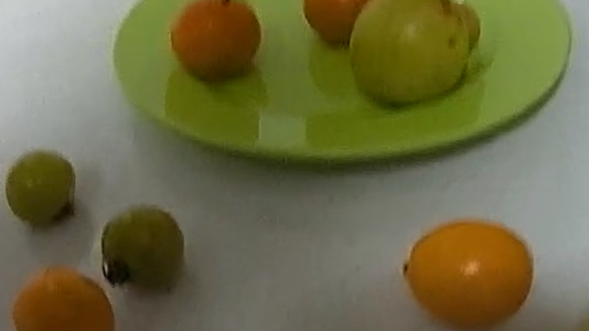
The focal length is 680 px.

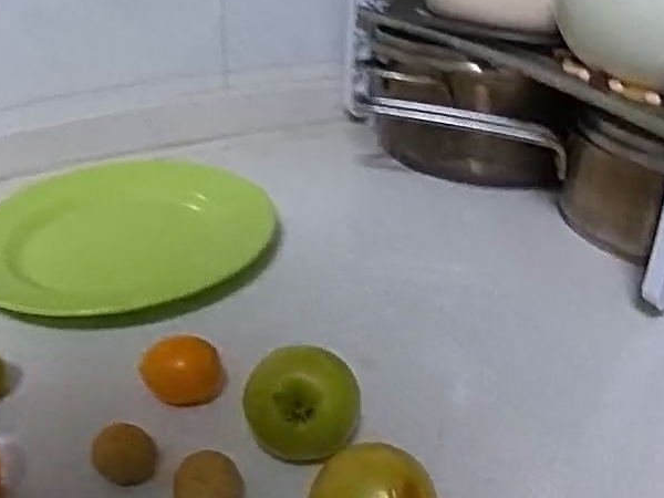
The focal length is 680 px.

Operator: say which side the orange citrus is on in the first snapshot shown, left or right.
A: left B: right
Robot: B: right
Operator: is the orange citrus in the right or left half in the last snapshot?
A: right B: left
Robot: B: left
